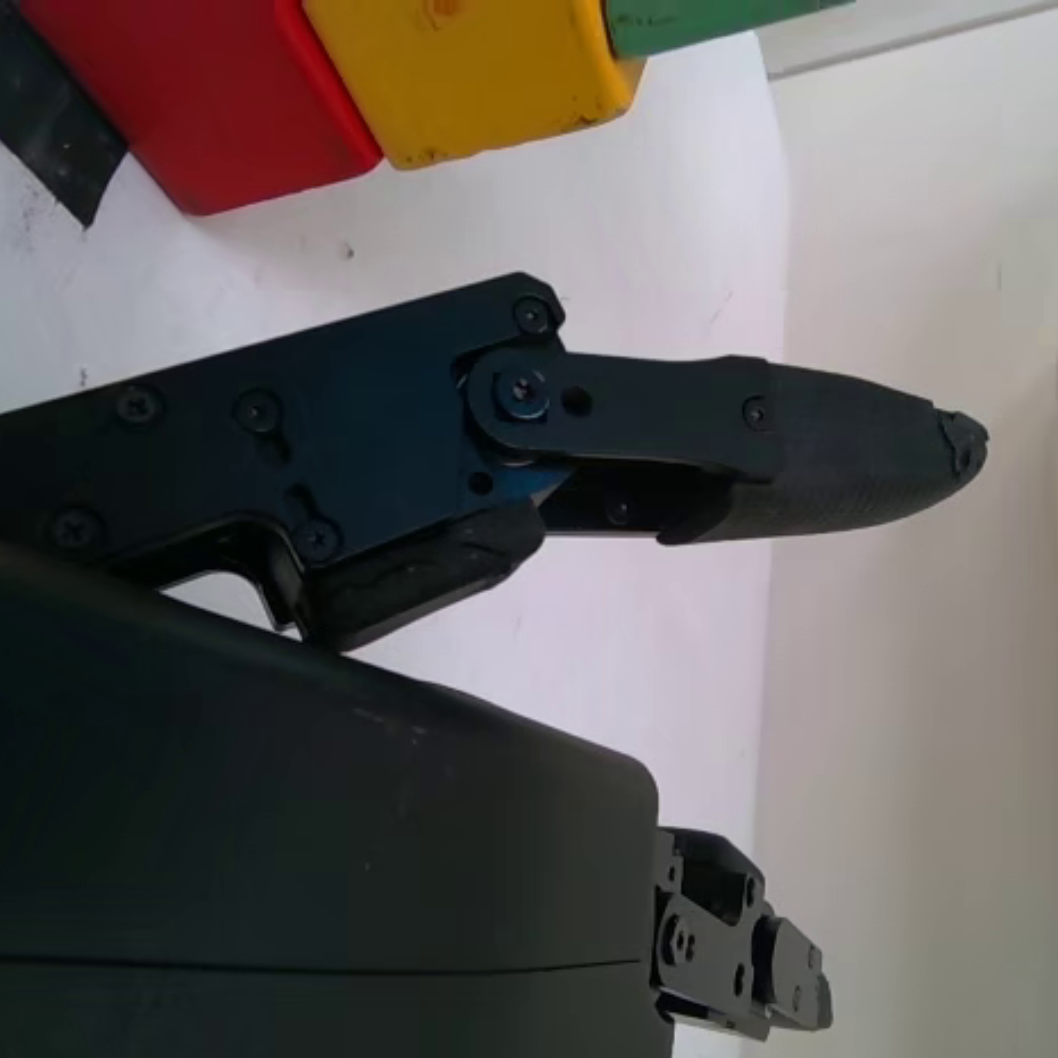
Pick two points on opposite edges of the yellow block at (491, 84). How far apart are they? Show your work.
True size ≈ 4.8 cm
Opposite edges: (346, 84), (636, 84)
Apparent size = 636 - 346 = 290 px
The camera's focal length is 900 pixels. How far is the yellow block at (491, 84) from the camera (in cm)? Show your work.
Distance from the camera = focal length × true size / apparent size = 900 × 4.8 / 290 = 14.9 cm
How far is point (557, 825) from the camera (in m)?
0.087
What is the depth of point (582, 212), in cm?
38.6
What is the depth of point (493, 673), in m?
0.292
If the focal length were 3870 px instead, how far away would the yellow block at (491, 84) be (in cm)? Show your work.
Distance from the camera = focal length × true size / apparent size = 3870 × 4.8 / 290 = 64.1 cm
